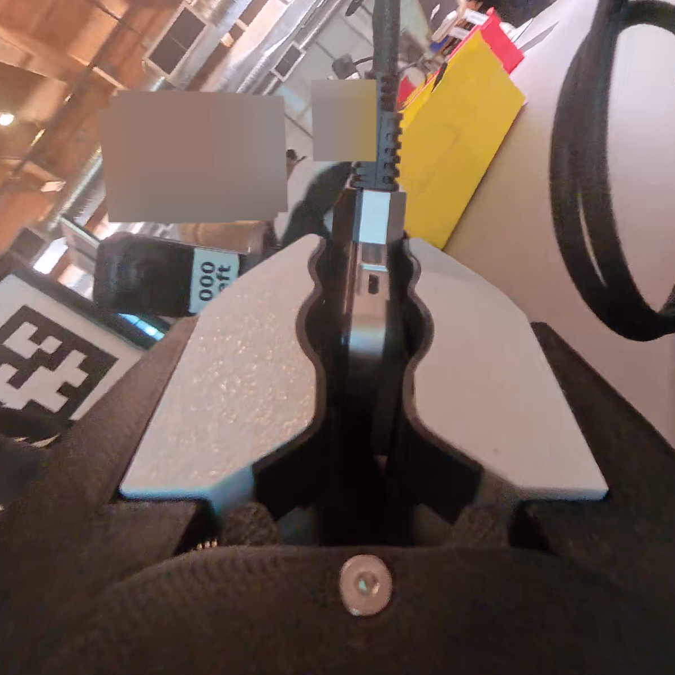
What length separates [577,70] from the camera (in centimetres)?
9.9

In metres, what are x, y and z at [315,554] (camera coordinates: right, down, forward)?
(-0.002, 0.024, 0.058)

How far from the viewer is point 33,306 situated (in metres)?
0.67

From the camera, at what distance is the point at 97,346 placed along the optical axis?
2.241ft

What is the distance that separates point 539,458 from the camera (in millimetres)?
69

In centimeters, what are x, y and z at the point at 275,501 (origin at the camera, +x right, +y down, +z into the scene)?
(-0.9, 2.4, 7.6)

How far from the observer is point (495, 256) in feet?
1.09

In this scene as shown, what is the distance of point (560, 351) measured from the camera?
8.6 cm

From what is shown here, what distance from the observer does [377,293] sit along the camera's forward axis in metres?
0.11

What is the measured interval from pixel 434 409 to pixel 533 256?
244 millimetres

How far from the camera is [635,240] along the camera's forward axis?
209 mm

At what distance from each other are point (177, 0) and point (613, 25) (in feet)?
18.78

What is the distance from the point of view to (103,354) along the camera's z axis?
26.87 inches

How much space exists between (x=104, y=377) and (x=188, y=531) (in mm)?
685

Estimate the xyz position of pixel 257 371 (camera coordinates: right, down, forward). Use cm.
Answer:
(-1.4, 0.5, 8.5)
